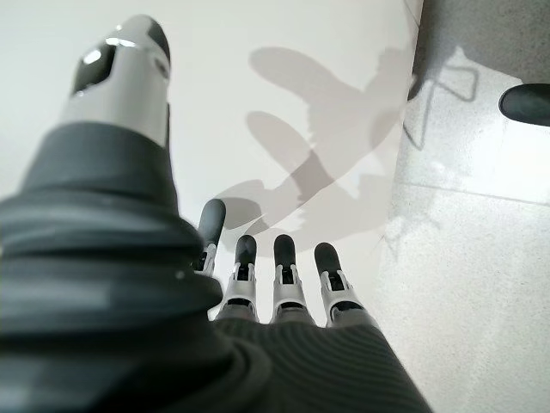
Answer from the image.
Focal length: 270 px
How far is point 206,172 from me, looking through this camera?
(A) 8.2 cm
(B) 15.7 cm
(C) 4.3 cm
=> (B)
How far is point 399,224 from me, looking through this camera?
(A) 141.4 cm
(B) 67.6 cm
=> (B)
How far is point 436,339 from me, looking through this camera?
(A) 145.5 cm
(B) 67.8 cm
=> (B)
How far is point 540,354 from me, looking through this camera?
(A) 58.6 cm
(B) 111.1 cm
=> (A)
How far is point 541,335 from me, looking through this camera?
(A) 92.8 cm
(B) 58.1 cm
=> (B)
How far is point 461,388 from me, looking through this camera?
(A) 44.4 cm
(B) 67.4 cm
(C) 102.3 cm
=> (B)
